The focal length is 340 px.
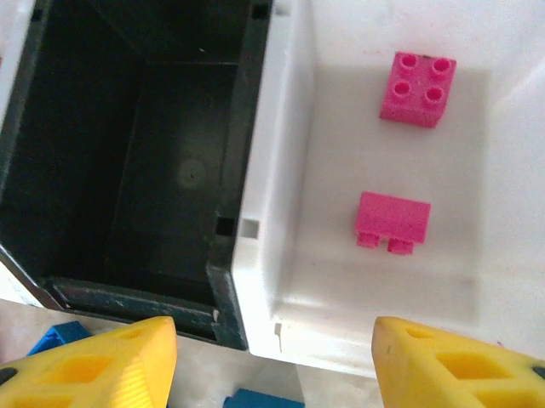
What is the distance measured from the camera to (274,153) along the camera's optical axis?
124 mm

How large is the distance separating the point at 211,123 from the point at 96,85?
0.069m

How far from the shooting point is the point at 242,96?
5.15 inches

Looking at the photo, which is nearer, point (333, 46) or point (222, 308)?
point (222, 308)

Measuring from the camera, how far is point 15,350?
222mm

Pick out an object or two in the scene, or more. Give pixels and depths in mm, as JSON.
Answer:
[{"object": "black tray", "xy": [144, 144], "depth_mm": 224}]

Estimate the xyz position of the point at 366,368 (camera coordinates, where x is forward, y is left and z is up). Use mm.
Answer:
(147, -42, -71)

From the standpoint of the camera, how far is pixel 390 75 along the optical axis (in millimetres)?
178

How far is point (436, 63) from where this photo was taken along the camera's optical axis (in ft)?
0.565

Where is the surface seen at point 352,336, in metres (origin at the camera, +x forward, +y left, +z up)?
(0.143, -0.034, -0.055)

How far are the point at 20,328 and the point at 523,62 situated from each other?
332 mm

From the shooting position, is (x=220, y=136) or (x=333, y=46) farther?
(x=220, y=136)

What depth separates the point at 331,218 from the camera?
191mm

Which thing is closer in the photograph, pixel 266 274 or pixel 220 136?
pixel 266 274

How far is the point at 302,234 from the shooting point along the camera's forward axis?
193 mm

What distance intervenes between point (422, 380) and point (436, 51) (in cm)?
17.7

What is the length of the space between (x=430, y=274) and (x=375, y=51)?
129 mm

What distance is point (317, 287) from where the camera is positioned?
187 mm
